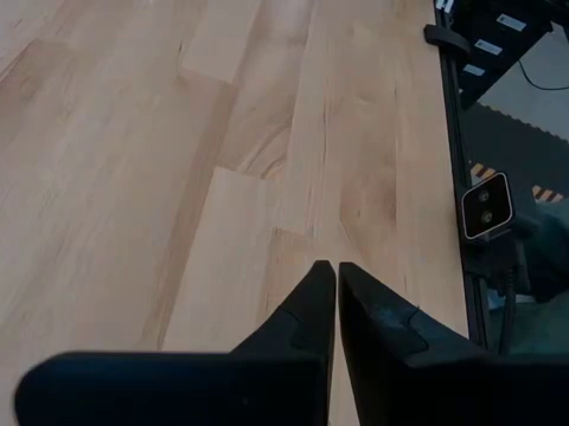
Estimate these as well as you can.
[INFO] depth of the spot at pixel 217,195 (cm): 25.8
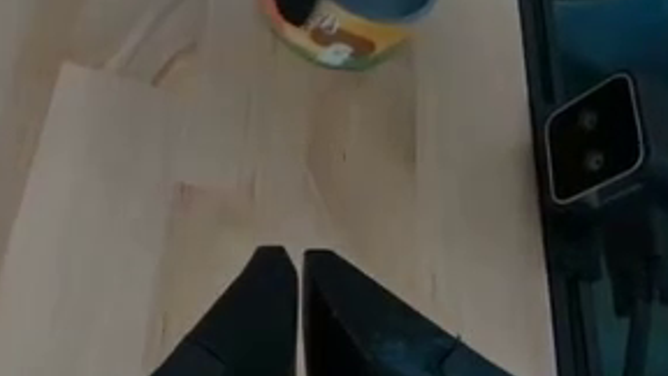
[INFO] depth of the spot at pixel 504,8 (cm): 37.3
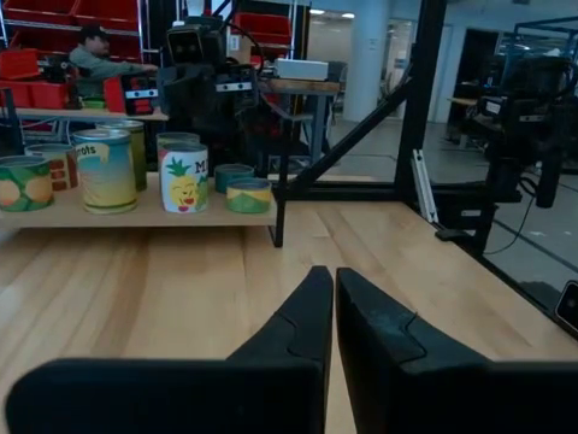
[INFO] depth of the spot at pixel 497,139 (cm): 79.4
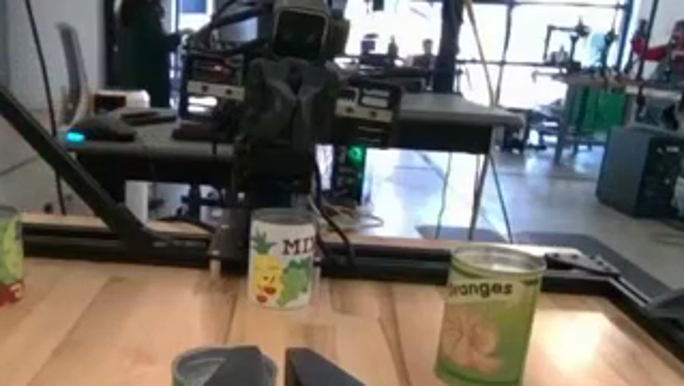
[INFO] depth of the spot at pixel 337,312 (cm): 67.2
